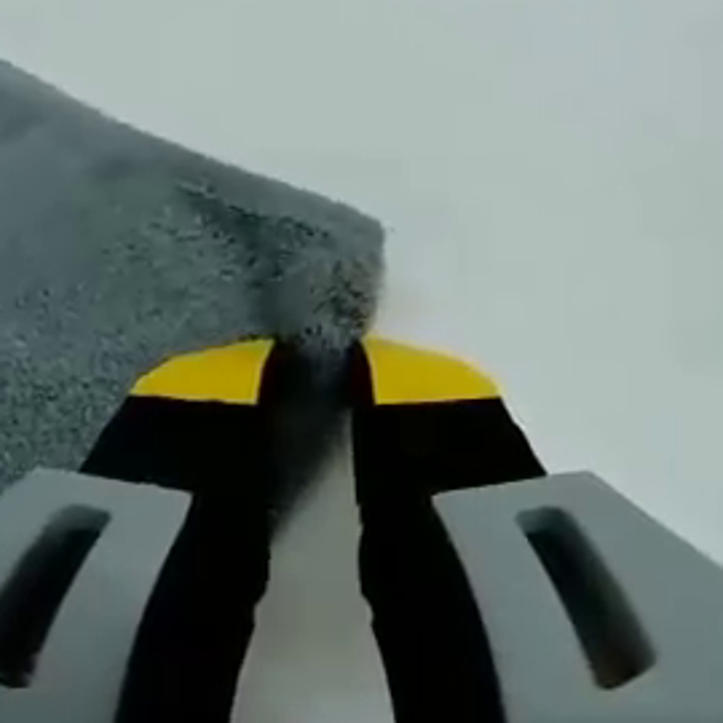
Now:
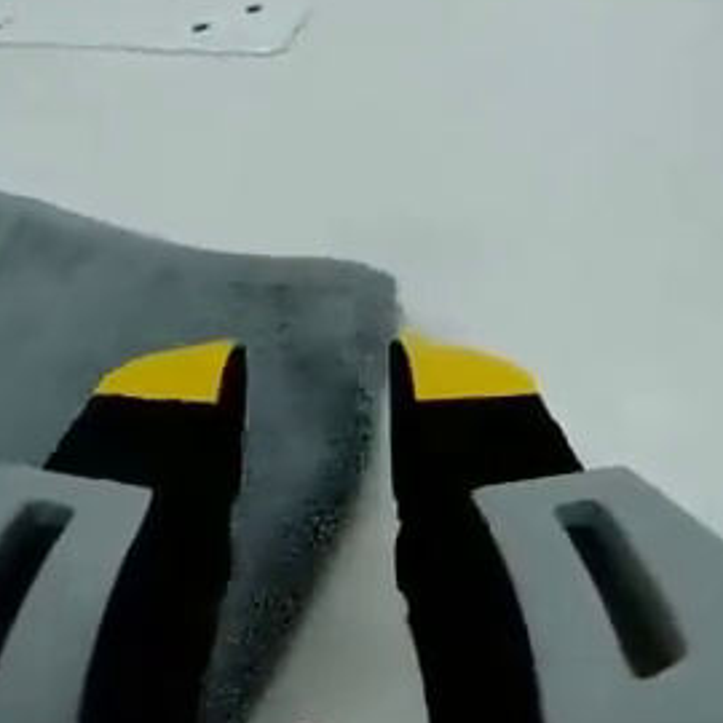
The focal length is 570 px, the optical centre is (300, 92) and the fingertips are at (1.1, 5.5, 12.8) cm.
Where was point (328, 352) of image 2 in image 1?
[300, 311]
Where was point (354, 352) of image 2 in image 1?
[329, 320]
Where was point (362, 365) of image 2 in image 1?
[337, 336]
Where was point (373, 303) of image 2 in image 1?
[356, 257]
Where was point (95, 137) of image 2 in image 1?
out of view
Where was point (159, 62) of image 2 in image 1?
out of view
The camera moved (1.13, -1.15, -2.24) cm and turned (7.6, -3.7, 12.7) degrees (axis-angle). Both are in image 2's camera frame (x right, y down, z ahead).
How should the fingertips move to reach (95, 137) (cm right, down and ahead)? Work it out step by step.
Match in image 1: out of view, so can't triangulate
Estimated depth ≈ 26.6 cm
Right of the camera ≈ -10.1 cm
Down from the camera ≈ 2.2 cm
From the fingertips = (right, down, depth) − fingertips = (-10.1, 2.2, 26.6) − (1.1, 5.5, 12.8) = (-11.2, -3.3, 13.8) cm
Is that point where the fingertips would close? no
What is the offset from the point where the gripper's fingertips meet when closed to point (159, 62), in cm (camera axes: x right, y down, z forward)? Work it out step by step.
Match in image 1: out of view, so can't triangulate
Estimated depth ≈ 31.0 cm
Right of the camera = (x − centre x) × depth ÷ focal length = (159 − 300) × 31.0 ÷ 570 = -7.7 cm
Down from the camera = (y − centre y) × depth ÷ focal length = (62 − 92) × 31.0 ÷ 570 = -1.6 cm
From the fingertips = (right, down, depth) − fingertips = (-7.7, -1.6, 31.0) − (1.1, 5.5, 12.8) = (-8.8, -7.1, 18.2) cm
Is that point where the fingertips would close? no
